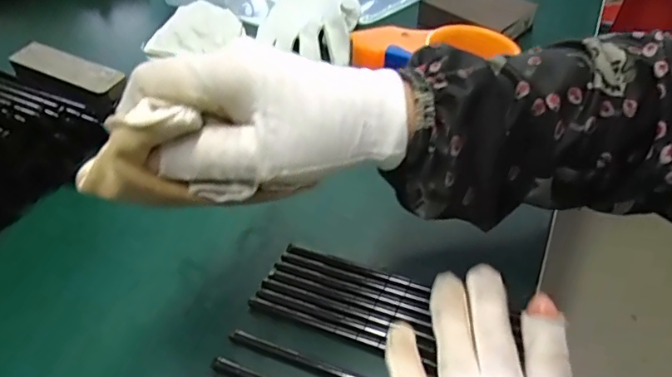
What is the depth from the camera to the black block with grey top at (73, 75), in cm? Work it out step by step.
Opposite edges: (16, 51), (118, 100)
True size across the line of sight: about 10.3 cm
Size in the image = sqrt((118 - 16)^2 + (100 - 51)^2) = 113 px
Focal length: about 520 px
Distance = focal length * true size / size in the image = 520 * 10.3 / 113 = 47.4 cm
